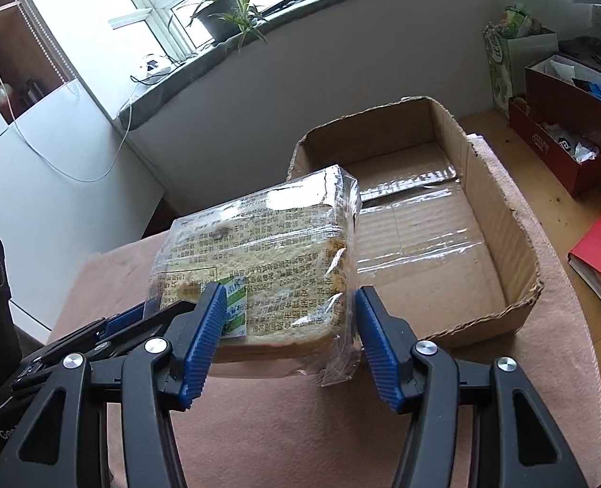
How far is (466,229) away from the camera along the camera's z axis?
9.06 inches

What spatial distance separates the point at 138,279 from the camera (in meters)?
0.41

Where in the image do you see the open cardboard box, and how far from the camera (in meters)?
(436, 219), 0.252 meters

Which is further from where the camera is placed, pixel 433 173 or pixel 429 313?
pixel 433 173

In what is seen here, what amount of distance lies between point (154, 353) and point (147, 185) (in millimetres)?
944

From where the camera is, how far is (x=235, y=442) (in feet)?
0.64

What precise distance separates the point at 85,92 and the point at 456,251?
3.295 ft

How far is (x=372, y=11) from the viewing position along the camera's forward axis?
0.51 m

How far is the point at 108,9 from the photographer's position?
0.73 m

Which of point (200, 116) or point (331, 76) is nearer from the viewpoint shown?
point (331, 76)

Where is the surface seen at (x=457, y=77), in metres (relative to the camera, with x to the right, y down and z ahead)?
(0.439, -0.438, 0.615)

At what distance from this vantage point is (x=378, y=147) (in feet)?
1.10

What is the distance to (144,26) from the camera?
97.6 centimetres

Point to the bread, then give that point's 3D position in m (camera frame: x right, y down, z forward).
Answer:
(265, 267), at (-0.014, 0.010, 0.120)

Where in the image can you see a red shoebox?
(577, 140)

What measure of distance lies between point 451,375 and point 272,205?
10.5 cm

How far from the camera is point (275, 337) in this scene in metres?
0.11

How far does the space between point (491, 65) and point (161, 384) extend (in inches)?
35.80

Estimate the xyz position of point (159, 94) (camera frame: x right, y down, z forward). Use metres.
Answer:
(-0.392, -0.412, 0.666)
